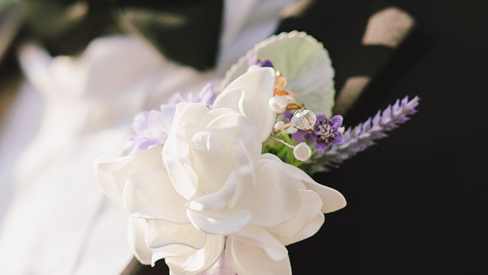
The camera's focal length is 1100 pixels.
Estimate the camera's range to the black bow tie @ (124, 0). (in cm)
58 centimeters
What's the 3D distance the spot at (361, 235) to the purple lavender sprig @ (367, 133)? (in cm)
5 centimeters
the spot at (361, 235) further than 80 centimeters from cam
no
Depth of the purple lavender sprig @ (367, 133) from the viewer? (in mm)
443 millimeters
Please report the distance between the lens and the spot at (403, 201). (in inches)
19 inches
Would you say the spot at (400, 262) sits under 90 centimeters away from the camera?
yes
